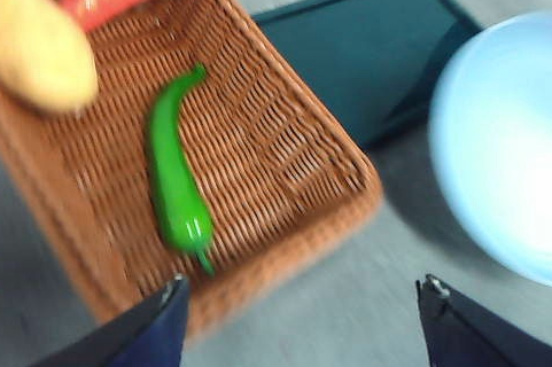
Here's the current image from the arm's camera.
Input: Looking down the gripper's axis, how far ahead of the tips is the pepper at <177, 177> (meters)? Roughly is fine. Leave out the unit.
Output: 0.20
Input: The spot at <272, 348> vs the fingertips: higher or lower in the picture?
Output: lower
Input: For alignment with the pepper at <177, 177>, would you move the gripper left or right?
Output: left
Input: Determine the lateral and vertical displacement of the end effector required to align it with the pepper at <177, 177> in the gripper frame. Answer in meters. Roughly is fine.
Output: 0.08 to the left and 0.04 down
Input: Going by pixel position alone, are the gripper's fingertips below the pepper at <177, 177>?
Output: yes
